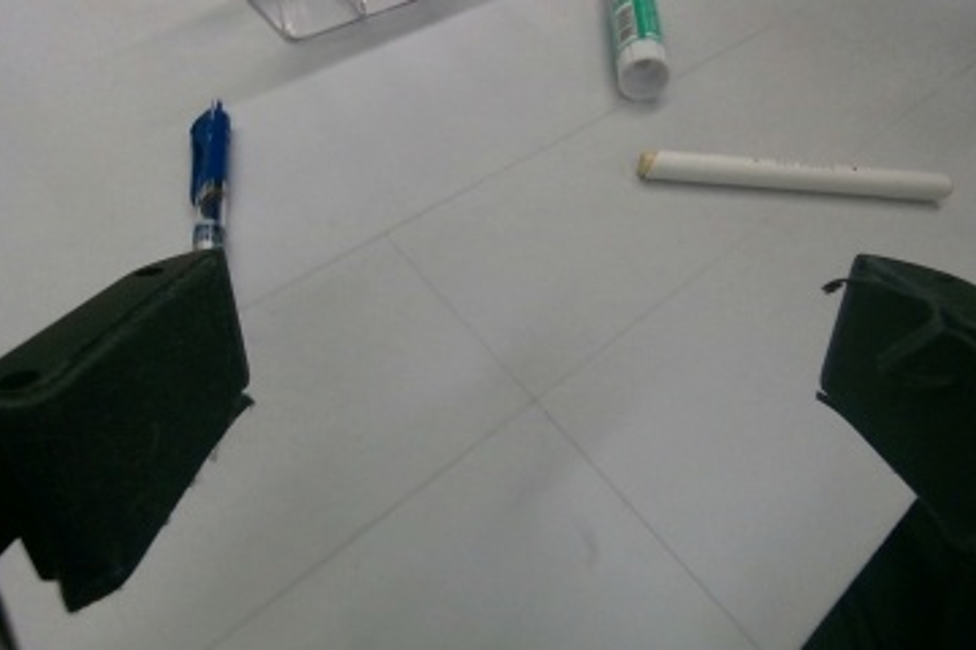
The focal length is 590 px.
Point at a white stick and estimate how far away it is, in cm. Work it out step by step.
Location: (668, 166)
Opposite edges: (641, 164), (952, 187)
Size in pixels = √((952 − 641)² + (187 − 164)²) = 312 px
True size ≈ 14.7 cm
Depth = focal length × true size / size in pixels = 590 × 14.7 / 312 = 27.8 cm
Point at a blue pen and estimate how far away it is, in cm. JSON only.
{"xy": [212, 125], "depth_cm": 24.9}
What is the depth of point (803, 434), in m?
0.209
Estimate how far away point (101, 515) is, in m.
0.062
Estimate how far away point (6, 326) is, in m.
0.201
